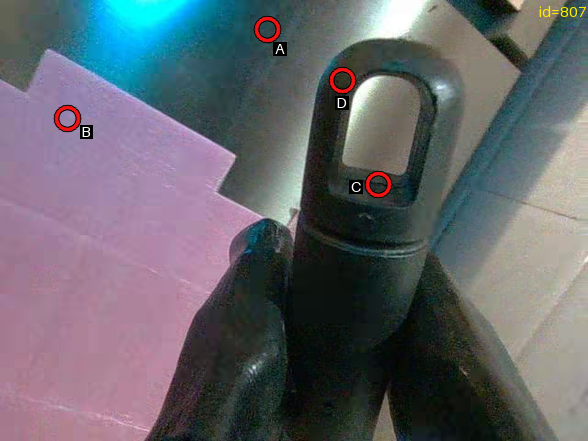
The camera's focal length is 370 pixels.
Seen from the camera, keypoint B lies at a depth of 24.9 cm.
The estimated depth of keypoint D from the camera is 5.8 cm.
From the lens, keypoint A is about 27.2 cm away.
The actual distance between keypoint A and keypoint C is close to 25.1 cm.
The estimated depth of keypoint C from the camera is 6.2 cm.
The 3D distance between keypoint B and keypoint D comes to 25.5 cm.
